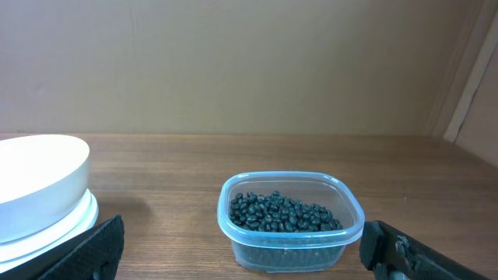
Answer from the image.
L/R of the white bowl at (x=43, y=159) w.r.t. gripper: left
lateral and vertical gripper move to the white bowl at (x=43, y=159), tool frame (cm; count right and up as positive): -29.6, -10.6
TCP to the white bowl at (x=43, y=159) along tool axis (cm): 24.4
